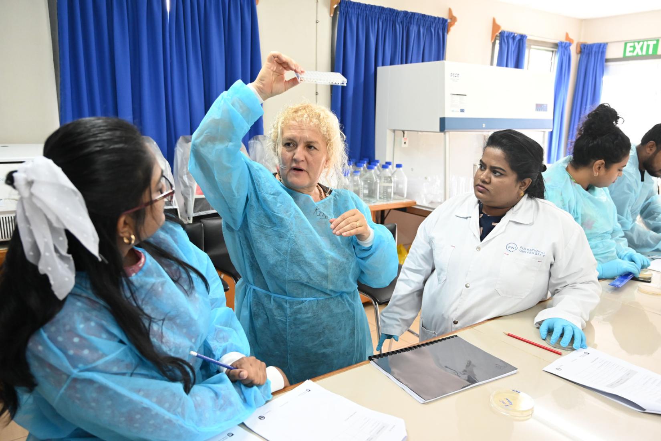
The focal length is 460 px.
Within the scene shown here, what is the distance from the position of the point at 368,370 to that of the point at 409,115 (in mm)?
2743

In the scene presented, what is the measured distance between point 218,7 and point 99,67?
0.84 m

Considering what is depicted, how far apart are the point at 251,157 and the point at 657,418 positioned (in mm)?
2583

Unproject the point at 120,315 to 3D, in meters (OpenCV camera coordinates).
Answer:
(-0.34, 0.16, 0.76)

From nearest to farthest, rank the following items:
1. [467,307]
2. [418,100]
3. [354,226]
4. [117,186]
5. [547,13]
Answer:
1. [117,186]
2. [354,226]
3. [467,307]
4. [418,100]
5. [547,13]

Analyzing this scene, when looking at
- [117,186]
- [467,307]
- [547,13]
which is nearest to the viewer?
[117,186]

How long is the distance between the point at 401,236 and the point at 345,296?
2.40 m

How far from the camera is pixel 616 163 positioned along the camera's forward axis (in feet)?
6.63

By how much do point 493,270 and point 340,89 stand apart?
2480 mm

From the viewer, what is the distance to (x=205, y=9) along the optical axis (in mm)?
2910

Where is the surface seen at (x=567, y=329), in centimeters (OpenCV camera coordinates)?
(68, 31, 132)

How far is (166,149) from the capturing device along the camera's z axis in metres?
2.87

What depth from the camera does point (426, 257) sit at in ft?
5.52

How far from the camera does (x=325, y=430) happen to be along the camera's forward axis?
35.7 inches

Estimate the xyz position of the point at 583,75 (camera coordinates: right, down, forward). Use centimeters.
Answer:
(300, -172, 549)

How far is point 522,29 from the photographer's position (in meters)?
4.91

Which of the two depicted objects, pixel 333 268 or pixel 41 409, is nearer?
pixel 41 409

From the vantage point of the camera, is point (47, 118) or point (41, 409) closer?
point (41, 409)

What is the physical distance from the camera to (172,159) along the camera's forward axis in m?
2.93

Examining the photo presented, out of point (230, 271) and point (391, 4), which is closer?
point (230, 271)

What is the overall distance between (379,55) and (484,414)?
329cm

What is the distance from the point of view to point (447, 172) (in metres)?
3.42

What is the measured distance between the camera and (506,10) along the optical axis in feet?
15.5
